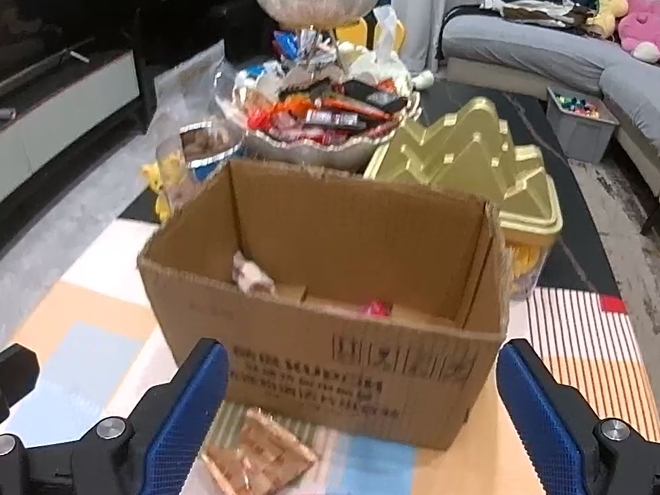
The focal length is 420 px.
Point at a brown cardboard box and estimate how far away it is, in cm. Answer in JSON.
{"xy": [340, 241], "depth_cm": 37.7}
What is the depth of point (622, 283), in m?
1.01
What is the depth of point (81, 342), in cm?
35.8
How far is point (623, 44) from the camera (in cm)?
178.4
